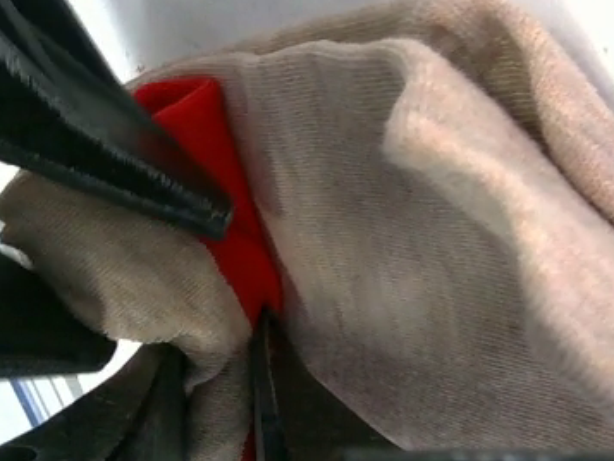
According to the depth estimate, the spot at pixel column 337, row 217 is 11.5 centimetres from the camera.
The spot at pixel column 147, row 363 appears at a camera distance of 10.8 centimetres.
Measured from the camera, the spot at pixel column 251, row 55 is 11.6 centimetres away.
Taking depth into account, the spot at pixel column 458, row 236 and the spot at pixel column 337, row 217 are 2.2 centimetres apart.
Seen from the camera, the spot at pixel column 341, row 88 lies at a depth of 10.3 centimetres.
